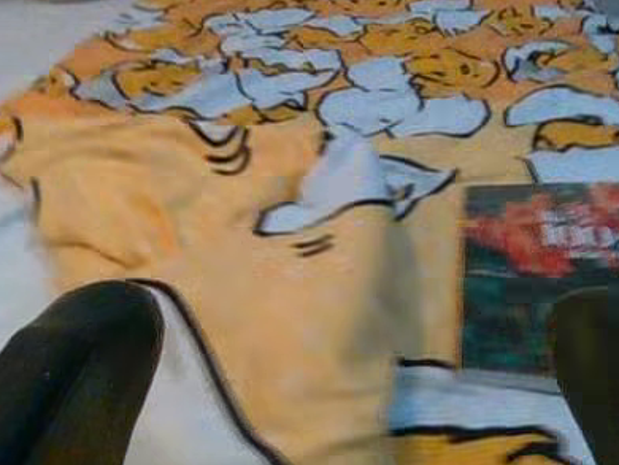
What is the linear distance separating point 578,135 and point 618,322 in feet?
1.886

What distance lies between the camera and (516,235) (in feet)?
1.489

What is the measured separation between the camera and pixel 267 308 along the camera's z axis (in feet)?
1.090

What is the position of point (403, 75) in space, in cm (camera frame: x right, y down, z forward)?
(11.7, -19.3, 79.5)

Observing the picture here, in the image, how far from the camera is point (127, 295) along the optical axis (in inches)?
3.74

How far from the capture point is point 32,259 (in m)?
0.458

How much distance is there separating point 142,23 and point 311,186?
725 millimetres

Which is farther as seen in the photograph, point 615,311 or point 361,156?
point 361,156

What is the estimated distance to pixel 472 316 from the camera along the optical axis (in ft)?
1.271

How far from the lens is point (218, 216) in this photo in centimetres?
44.2

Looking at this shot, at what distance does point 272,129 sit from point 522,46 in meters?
0.488

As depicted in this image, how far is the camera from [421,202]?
19.95 inches

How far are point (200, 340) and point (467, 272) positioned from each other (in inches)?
7.50

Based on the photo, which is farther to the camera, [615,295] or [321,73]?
[321,73]

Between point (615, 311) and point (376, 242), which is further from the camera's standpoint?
point (376, 242)

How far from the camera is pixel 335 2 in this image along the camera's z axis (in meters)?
1.138

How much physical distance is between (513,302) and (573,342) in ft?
1.020

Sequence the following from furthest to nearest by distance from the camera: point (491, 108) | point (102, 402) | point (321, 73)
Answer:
point (321, 73) → point (491, 108) → point (102, 402)

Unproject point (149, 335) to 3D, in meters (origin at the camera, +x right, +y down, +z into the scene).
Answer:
(-0.024, 0.016, 0.098)

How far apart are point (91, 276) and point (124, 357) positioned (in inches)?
13.65

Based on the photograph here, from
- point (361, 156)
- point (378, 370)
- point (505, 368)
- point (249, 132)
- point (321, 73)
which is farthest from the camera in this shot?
point (321, 73)

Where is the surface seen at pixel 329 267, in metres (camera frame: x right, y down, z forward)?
(0.011, 0.019, 0.350)

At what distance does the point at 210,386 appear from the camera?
30.0 centimetres
